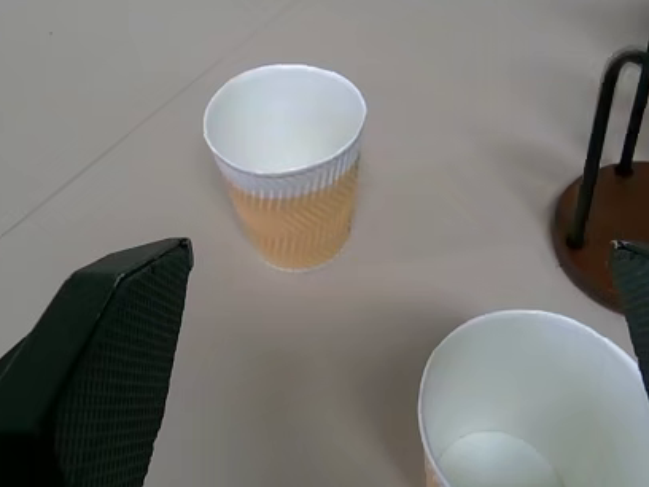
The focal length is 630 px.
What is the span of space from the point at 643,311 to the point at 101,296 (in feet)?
0.25

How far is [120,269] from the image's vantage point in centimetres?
8.0

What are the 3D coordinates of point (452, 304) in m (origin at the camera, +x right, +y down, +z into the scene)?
(0.062, 0.030, 0.307)

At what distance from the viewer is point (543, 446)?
0.796ft

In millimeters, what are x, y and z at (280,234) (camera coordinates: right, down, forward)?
(-20, -4, 288)

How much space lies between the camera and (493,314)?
0.677 ft

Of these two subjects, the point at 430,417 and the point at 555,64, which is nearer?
the point at 430,417

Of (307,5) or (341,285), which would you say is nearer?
(341,285)

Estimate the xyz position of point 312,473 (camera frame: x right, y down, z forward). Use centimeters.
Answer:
(-0.5, 9.4, 26.1)

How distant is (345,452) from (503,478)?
0.06 metres

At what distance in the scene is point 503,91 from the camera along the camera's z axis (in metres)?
0.39

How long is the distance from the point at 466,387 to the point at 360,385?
0.222 ft

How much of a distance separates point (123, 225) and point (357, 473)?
189mm

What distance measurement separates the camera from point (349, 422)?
0.27m

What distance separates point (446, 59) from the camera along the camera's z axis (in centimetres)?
41.7

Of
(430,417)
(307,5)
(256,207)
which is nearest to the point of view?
(430,417)

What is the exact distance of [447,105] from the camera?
1.279 ft

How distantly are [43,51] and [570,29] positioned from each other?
38.3cm

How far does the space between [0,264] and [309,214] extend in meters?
0.18

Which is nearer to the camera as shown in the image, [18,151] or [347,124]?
[347,124]

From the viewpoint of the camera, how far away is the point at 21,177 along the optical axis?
0.38 metres

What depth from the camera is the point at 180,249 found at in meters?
0.10

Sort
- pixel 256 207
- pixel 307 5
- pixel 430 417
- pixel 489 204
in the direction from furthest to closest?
pixel 307 5 > pixel 489 204 > pixel 256 207 > pixel 430 417
